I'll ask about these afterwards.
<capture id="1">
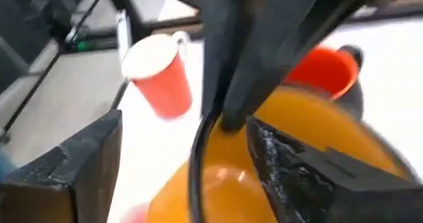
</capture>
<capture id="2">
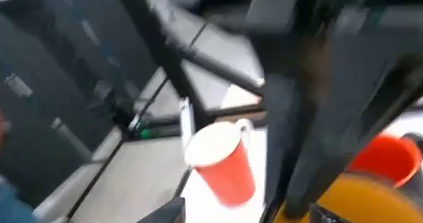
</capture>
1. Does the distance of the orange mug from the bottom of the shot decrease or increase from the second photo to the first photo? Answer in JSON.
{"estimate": "increase"}
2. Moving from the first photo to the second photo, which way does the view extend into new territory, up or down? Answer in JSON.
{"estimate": "up"}
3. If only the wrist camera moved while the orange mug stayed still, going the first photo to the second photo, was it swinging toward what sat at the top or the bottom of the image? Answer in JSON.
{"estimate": "the top"}
